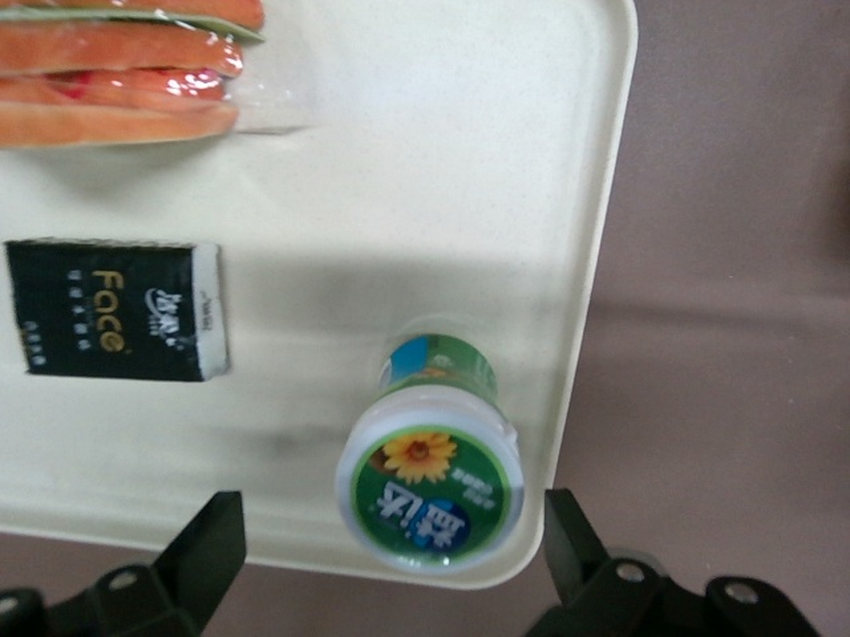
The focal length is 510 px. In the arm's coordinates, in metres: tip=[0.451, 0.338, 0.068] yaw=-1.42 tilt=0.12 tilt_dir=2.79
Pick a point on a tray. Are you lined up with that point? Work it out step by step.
Tray: at (400, 199)
Where the gripper would land: (398, 494)
Error right in the image ≈ -0.005 m
Error up in the image ≈ 0.087 m
Image right, in the arm's axes = (cos(yaw), sin(yaw)) = (cos(-1.42), sin(-1.42)) = (0.150, -0.989)
Image up, in the arm's axes = (-sin(yaw), cos(yaw)) = (0.989, 0.150)
Move = error right × image right + error up × image up = -0.005 × (0.150, -0.989) + 0.087 × (0.989, 0.150) = (0.085, 0.018) m
New position = tip + move = (0.451, 0.338) + (0.085, 0.018) = (0.536, 0.356) m
Length of the move = √(0.085² + 0.018²) = 0.087 m
Lined up (within 0.02 m)? 0.087 ≥ 0.02, so no
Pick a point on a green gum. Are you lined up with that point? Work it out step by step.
Green gum: at (428, 482)
Where the gripper would land: (398, 494)
Error right in the image ≈ 0.010 m
Error up in the image ≈ 0.010 m
Image right, in the arm's axes = (cos(yaw), sin(yaw)) = (cos(-1.42), sin(-1.42)) = (0.150, -0.989)
Image up, in the arm's axes = (-sin(yaw), cos(yaw)) = (0.989, 0.150)
Move = error right × image right + error up × image up = 0.010 × (0.150, -0.989) + 0.010 × (0.989, 0.150) = (0.011, -0.008) m
New position = tip + move = (0.451, 0.338) + (0.011, -0.008) = (0.462, 0.330) m
Length of the move = √(0.011² + (-0.008)²) = 0.014 m
Lined up (within 0.02 m)? 0.014 < 0.02, so yes
